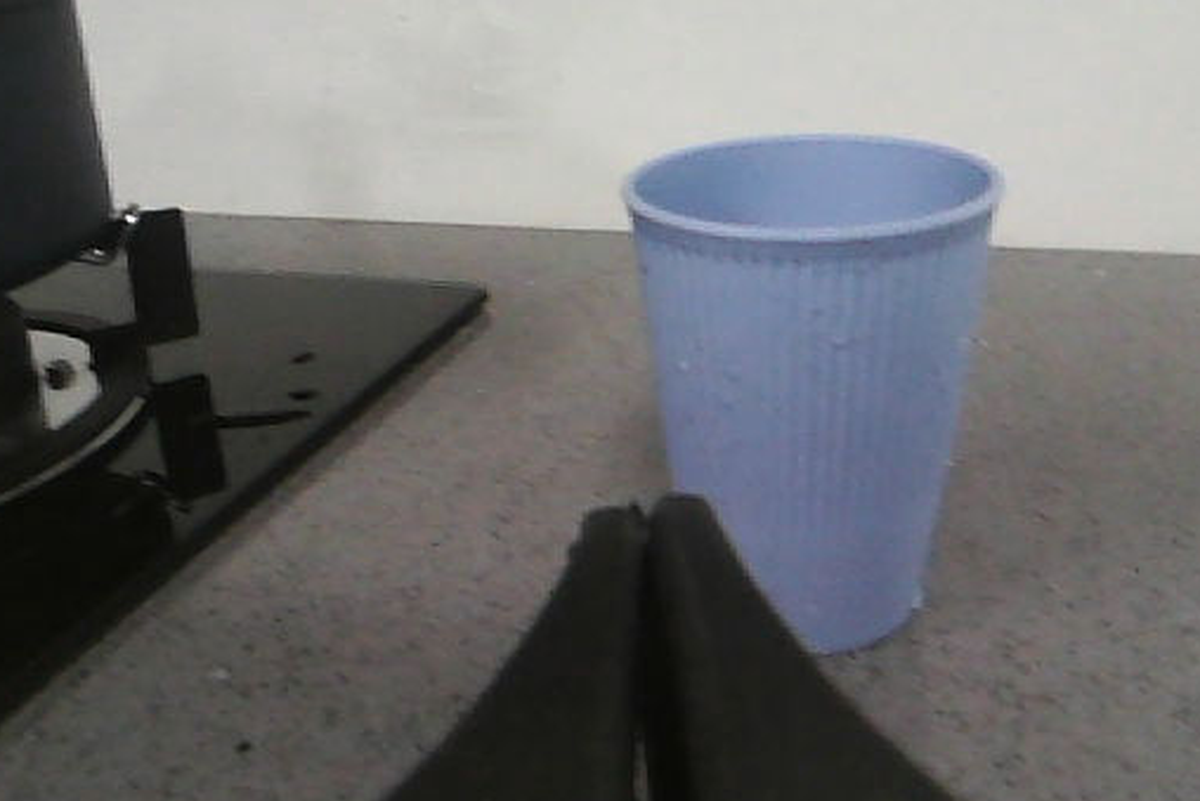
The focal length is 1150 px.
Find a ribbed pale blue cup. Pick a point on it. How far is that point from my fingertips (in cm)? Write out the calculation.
Where the fingertips would meet: at (662, 587), depth ~ 11.7 cm
Ribbed pale blue cup: at (813, 263), depth ~ 21.5 cm
Ahead = object depth - fingertip depth = 21.5 - 11.7 = 9.8 cm
Right of the fingertips ~ 2.9 cm
Down from the fingertips ~ -3.4 cm
Straight-line distance = sqrt(ahead**2 + right**2 + down**2) = sqrt(9.8**2 + 2.9**2 + (-3.4)**2) = 10.8 cm
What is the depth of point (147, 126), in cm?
64.1
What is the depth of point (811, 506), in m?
0.239
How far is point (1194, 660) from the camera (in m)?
0.259
